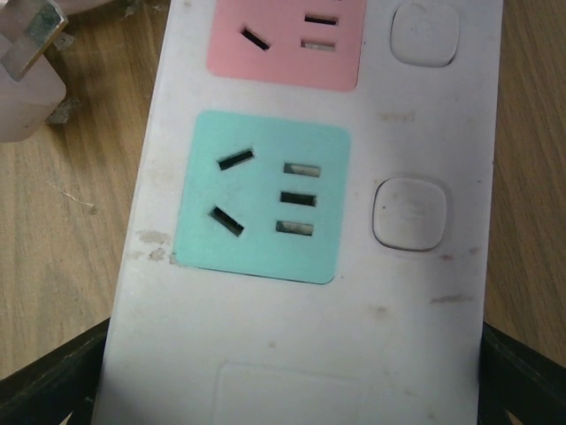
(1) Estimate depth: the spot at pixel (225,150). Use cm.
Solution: Around 7.2 cm
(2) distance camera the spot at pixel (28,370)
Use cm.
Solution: Around 6.0 cm
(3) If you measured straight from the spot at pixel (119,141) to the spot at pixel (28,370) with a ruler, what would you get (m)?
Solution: Around 0.067 m
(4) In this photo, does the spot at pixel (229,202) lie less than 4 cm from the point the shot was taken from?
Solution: No
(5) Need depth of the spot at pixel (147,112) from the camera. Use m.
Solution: Around 0.106 m
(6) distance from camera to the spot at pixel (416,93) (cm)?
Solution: Around 7.7 cm
